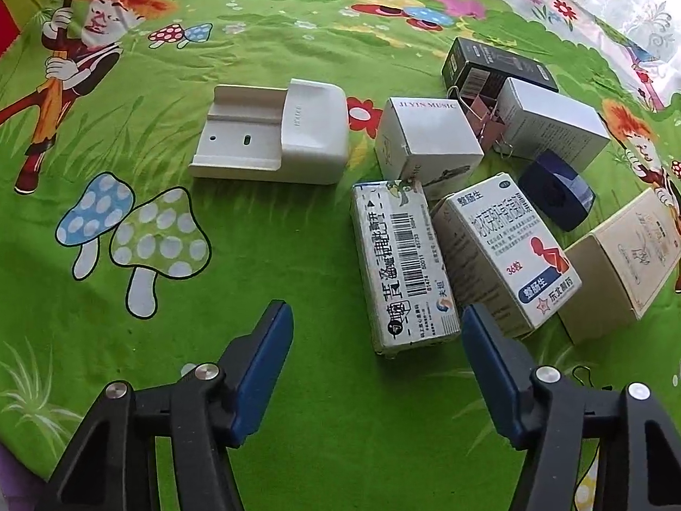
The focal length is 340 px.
The real-world width of the barcode box near (x=410, y=302) is close to 3 cm.
Given the barcode box near (x=410, y=302) and the white cube box near (x=425, y=140), the farther one from the lens is the white cube box.
As the crow flies, the barcode box near (x=410, y=302) to the white cube box near (x=425, y=140) is 7 cm.
